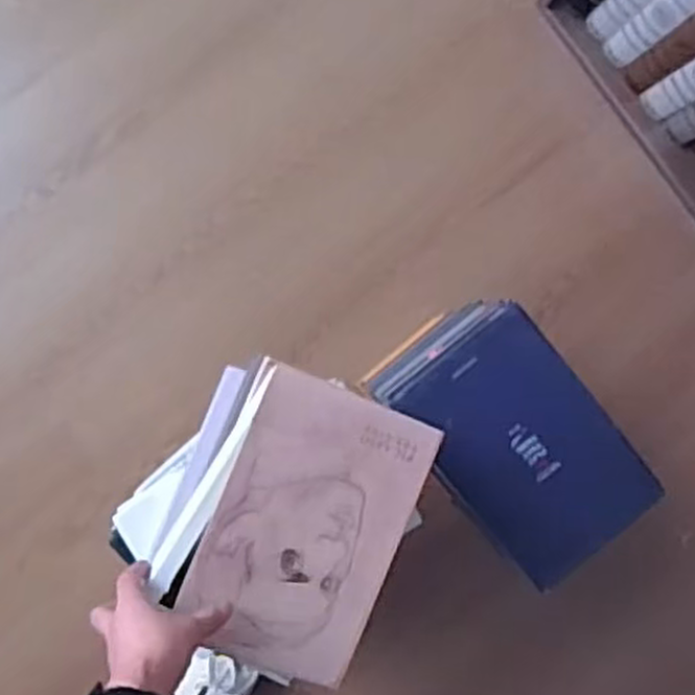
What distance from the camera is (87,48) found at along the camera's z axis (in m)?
1.15

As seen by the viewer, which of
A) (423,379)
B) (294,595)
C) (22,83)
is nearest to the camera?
(294,595)

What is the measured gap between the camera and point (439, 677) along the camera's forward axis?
127.1 cm

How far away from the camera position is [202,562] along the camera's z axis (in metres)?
0.68

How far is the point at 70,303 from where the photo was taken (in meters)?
1.19

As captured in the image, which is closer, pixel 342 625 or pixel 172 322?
pixel 342 625

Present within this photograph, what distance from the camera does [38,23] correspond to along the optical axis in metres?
1.15

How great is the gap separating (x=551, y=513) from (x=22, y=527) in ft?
2.45

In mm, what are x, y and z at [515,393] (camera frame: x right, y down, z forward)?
(179, 49, 896)

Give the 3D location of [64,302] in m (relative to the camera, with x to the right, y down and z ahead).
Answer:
(-0.406, -0.064, 1.187)

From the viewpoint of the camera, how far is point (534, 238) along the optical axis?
50.68 inches

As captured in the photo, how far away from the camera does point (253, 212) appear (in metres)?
1.22

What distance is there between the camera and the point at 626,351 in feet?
4.27

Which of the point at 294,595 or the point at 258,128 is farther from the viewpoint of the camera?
the point at 258,128

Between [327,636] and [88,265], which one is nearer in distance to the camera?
[327,636]

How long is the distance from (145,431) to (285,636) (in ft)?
1.92

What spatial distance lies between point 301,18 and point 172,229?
1.170 feet

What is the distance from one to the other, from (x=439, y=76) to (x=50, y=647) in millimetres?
1010

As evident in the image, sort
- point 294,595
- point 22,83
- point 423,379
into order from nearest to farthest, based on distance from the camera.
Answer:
1. point 294,595
2. point 423,379
3. point 22,83

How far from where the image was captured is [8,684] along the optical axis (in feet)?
3.95

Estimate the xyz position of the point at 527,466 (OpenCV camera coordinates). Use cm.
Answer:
(19.3, 12.8, 90.6)

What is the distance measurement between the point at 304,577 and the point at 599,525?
36.3 centimetres

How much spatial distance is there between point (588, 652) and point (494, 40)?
94.0 cm
